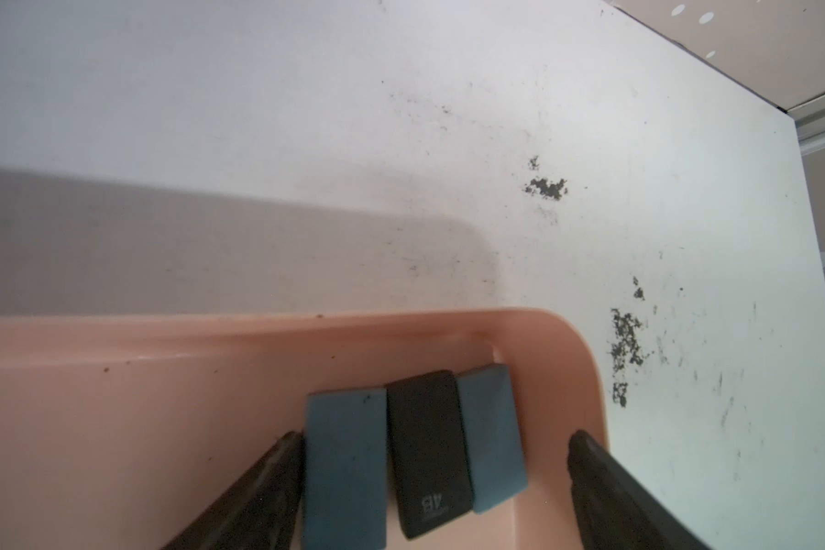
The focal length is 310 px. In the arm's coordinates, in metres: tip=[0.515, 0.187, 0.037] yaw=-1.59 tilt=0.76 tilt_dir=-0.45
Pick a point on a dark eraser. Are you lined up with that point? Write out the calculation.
Dark eraser: pixel (429, 457)
Going straight down, the gripper lands at: (428, 439)
Gap right in the image ≈ 0.000 m
Gap up in the image ≈ -0.006 m
Image right, in the arm's axes = (cos(yaw), sin(yaw)) = (cos(-1.59), sin(-1.59)) = (-0.019, -1.000)
Image up, in the arm's axes = (-sin(yaw), cos(yaw)) = (1.000, -0.019)
Move = gap right × image right + gap up × image up = 0.000 × (-0.019, -1.000) + (-0.006) × (1.000, -0.019) = (-0.006, 0.000) m
New position = tip + move = (0.515, 0.187) + (-0.006, 0.000) = (0.509, 0.187) m
Length of the move = √((-0.006)² + 0.000²) = 0.006 m
Lined up (within 0.02 m)? 0.006 < 0.02, so yes
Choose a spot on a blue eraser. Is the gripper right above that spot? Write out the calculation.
Blue eraser: pixel (346, 425)
Going straight down, the gripper lands at: (428, 439)
Gap right in the image ≈ -0.027 m
Gap up in the image ≈ 0.006 m
Image right, in the arm's axes = (cos(yaw), sin(yaw)) = (cos(-1.59), sin(-1.59)) = (-0.019, -1.000)
Image up, in the arm's axes = (-sin(yaw), cos(yaw)) = (1.000, -0.019)
Move = gap right × image right + gap up × image up = -0.027 × (-0.019, -1.000) + 0.006 × (1.000, -0.019) = (0.007, 0.027) m
New position = tip + move = (0.515, 0.187) + (0.007, 0.027) = (0.522, 0.214) m
Length of the move = √(0.007² + 0.027²) = 0.028 m
Lined up (within 0.02 m)? 0.028 ≥ 0.02, so no
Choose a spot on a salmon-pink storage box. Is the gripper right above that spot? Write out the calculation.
Salmon-pink storage box: pixel (145, 407)
Going straight down, the gripper lands at: (428, 439)
Gap right in the image ≈ -0.080 m
Gap up in the image ≈ 0.012 m
Image right, in the arm's axes = (cos(yaw), sin(yaw)) = (cos(-1.59), sin(-1.59)) = (-0.019, -1.000)
Image up, in the arm's axes = (-sin(yaw), cos(yaw)) = (1.000, -0.019)
Move = gap right × image right + gap up × image up = -0.080 × (-0.019, -1.000) + 0.012 × (1.000, -0.019) = (0.014, 0.080) m
New position = tip + move = (0.515, 0.187) + (0.014, 0.080) = (0.529, 0.267) m
Length of the move = √(0.014² + 0.080²) = 0.081 m
Lined up (within 0.02 m)? 0.081 ≥ 0.02, so no
